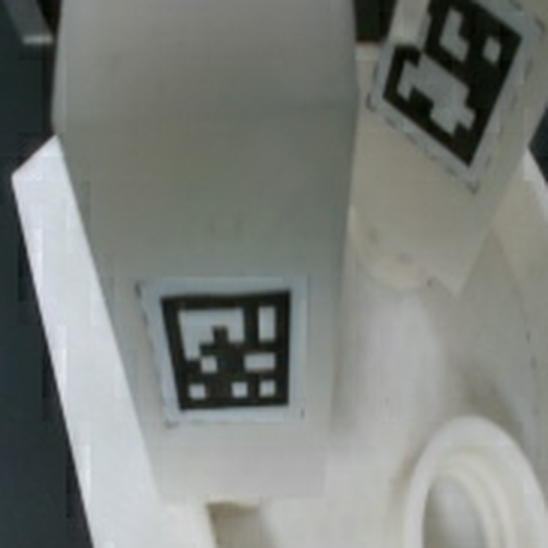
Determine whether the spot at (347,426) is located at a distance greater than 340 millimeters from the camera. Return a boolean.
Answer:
False
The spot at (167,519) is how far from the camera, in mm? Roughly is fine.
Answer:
Around 109 millimeters
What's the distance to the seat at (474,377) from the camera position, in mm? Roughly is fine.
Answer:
Around 141 millimeters
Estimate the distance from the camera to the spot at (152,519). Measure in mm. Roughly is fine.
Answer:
Around 109 millimeters
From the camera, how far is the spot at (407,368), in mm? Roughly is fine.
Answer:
Around 141 millimeters
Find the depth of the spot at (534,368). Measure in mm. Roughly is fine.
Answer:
Around 139 millimeters
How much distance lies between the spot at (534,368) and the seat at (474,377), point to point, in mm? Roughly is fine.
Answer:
Around 16 millimeters
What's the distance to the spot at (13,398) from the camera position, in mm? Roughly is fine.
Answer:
Around 141 millimeters
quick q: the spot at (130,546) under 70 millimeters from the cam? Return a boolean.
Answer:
False
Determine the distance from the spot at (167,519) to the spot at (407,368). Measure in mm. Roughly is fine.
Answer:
Around 73 millimeters
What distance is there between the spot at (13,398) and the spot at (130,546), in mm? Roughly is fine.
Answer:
Around 59 millimeters
